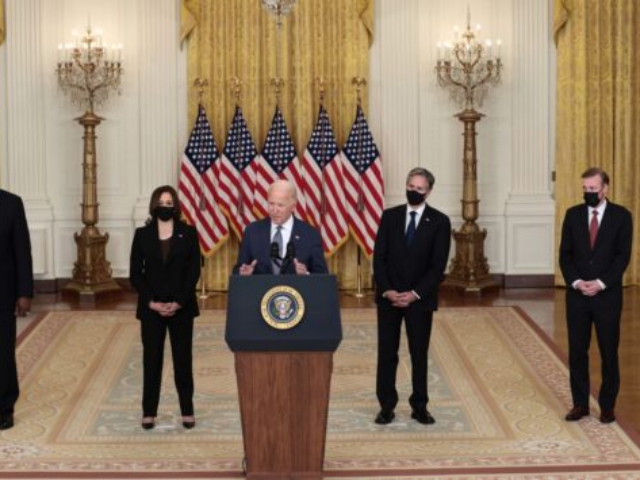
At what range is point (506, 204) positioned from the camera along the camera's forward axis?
45.6 ft

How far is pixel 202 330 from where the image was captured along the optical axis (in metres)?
11.1

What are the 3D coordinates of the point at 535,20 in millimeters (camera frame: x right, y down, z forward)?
(2589, -2637, 13764)

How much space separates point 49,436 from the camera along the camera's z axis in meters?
7.27

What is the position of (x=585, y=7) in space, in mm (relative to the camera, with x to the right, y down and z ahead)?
(3180, -2791, 13720)

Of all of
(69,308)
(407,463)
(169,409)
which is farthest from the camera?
(69,308)

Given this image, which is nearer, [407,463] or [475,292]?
[407,463]

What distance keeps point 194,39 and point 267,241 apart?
7688 mm

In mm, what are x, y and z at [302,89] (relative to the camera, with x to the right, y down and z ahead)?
(-211, -1798, 13679)

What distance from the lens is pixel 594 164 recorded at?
1385 cm

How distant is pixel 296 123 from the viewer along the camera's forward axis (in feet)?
45.0

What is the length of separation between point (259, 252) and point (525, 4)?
8385 millimetres

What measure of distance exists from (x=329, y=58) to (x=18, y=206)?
690 cm

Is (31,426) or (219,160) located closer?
(31,426)

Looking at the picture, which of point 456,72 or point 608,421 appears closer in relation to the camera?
point 608,421

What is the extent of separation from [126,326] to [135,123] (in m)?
3.37

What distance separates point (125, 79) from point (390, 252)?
7107 mm

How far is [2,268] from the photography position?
734 centimetres

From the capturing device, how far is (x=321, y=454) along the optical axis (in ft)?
19.5

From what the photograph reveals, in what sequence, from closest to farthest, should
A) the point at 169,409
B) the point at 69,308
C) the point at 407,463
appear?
the point at 407,463
the point at 169,409
the point at 69,308

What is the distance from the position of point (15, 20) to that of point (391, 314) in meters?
7.96

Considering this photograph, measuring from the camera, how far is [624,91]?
1379 centimetres

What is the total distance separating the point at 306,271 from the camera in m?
6.16
